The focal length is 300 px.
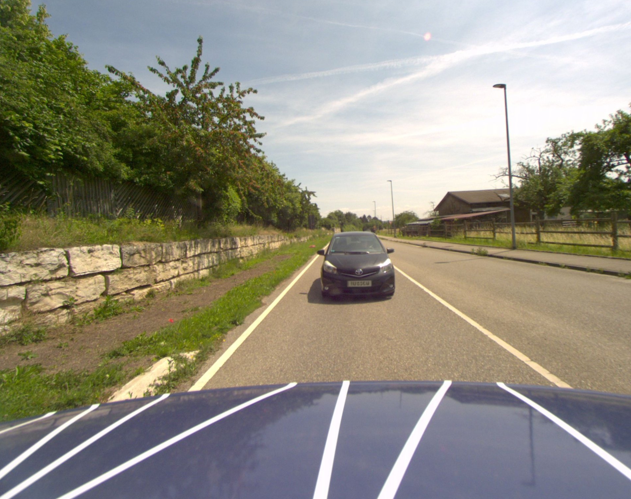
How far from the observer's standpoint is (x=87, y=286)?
20.2ft

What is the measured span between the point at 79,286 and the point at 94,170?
3.44m

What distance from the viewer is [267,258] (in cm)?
1803

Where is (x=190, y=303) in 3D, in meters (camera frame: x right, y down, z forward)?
(-3.06, 1.33, 8.02)

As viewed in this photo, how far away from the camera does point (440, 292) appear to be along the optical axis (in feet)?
24.2

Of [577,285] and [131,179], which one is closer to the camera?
[577,285]

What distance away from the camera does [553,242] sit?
509 inches

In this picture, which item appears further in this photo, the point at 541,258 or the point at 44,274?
the point at 541,258

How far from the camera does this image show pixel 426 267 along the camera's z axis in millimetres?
11537

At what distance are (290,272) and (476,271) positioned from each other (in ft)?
22.2

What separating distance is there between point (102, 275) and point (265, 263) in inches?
407

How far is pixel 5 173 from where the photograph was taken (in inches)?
268

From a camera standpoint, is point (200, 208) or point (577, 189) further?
point (577, 189)

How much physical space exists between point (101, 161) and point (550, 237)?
1811 cm

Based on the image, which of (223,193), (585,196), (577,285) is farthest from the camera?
(585,196)

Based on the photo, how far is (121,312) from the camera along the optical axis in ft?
22.5

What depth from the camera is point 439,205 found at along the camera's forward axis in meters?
52.7

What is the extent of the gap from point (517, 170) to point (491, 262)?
18324 mm

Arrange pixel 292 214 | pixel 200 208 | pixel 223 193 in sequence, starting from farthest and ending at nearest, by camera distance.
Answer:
pixel 292 214, pixel 223 193, pixel 200 208

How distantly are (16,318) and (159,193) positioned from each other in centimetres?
717

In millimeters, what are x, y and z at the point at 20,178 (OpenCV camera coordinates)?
(-5604, -1386, 6369)

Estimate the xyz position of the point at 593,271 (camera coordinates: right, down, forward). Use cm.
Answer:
(835, 66, 816)

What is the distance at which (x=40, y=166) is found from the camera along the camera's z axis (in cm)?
683
